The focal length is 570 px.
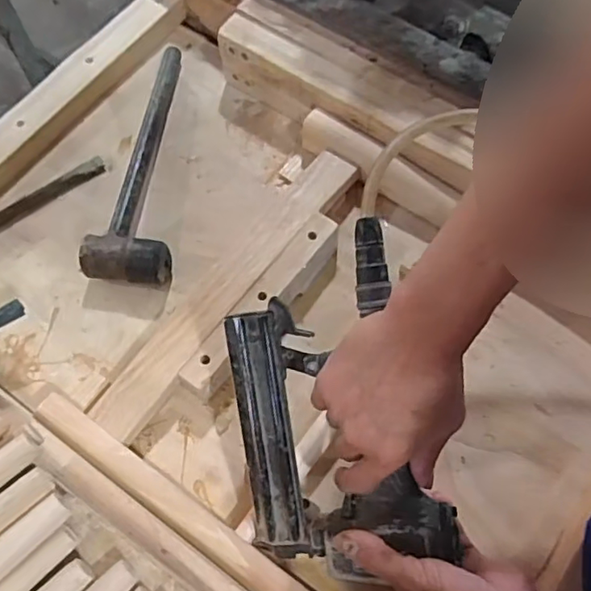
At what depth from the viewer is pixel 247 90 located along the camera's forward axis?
764 mm

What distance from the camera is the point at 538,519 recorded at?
505mm

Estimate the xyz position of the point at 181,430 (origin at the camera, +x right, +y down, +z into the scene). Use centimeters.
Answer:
(-11.3, 13.7, 55.4)

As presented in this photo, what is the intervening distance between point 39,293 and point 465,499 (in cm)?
49.4

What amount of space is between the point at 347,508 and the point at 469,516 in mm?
138

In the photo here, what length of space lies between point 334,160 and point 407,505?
39.7cm

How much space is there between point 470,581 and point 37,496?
30.3 cm

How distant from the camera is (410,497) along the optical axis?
429 mm

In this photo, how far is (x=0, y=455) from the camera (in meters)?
0.351

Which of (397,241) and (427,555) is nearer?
(427,555)

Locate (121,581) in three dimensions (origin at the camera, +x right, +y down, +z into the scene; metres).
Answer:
(-0.110, 0.182, 0.338)

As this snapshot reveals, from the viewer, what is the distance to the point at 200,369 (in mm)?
544

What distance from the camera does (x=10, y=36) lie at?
119.2cm

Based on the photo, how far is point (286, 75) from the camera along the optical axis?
695mm

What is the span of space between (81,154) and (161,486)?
16.85 inches

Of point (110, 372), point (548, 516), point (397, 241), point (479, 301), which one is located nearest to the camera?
point (479, 301)

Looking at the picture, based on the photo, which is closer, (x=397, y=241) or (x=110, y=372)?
(x=110, y=372)

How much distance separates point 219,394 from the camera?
0.569m

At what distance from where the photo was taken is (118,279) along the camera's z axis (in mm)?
622

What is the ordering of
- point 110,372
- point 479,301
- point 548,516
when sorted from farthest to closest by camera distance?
point 110,372 → point 548,516 → point 479,301

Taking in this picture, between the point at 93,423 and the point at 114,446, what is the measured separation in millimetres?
32

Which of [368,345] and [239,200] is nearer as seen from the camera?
[368,345]

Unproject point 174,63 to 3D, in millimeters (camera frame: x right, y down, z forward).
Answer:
(-151, -280, 777)
